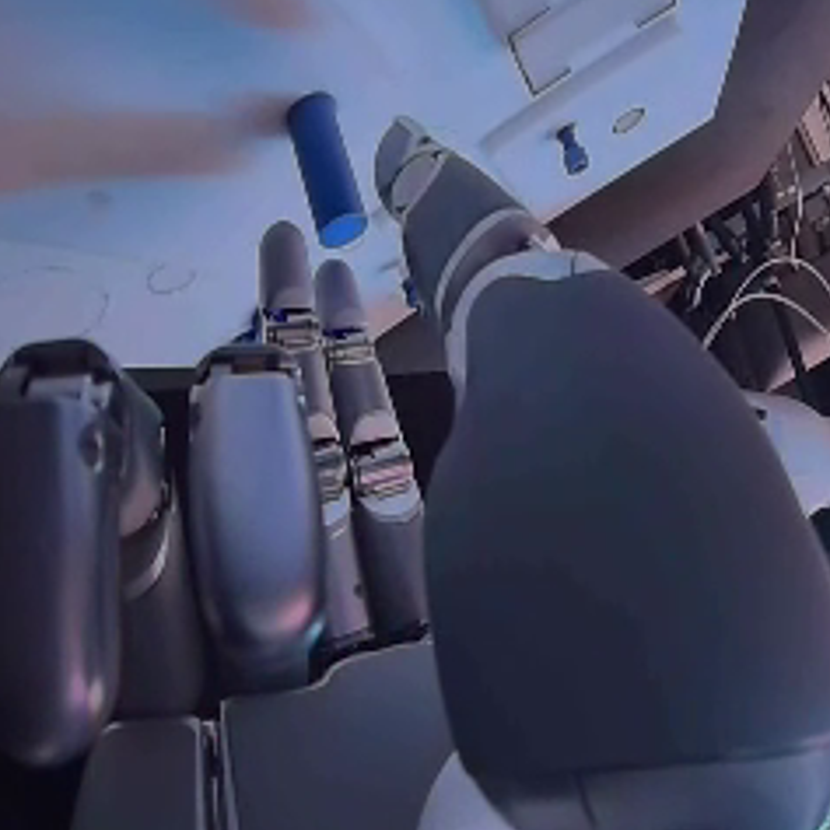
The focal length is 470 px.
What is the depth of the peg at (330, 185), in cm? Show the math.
Real size ≈ 4.3 cm
Opposite edges: (305, 95), (347, 243)
Size in pixels = sqrt((347 - 305)^2 + (243 - 95)^2) = 154 px
Distance from the camera = focal length * real size / size in pixels = 470 * 4.3 / 154 = 13.1 cm
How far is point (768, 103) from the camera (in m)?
0.35
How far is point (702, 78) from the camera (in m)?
0.26
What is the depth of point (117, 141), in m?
0.12
